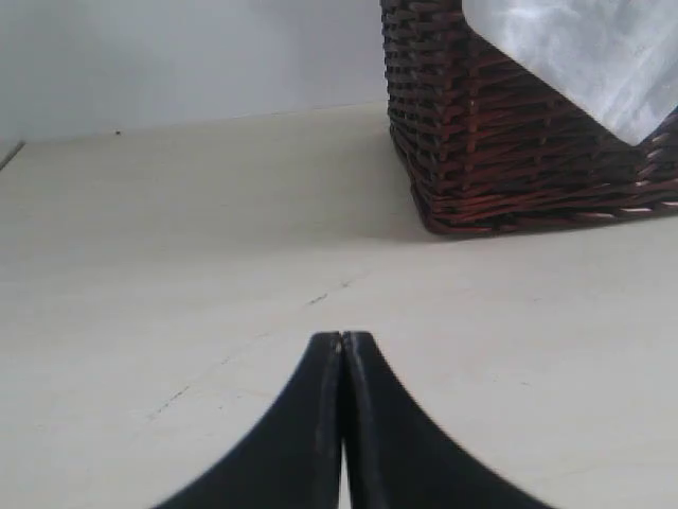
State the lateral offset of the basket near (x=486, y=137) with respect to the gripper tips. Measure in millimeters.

106 millimetres to the right

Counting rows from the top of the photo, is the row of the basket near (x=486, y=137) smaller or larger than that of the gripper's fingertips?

smaller

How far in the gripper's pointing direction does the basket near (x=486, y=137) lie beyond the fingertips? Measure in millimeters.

277 millimetres

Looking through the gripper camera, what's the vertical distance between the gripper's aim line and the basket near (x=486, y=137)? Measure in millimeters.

3 millimetres up

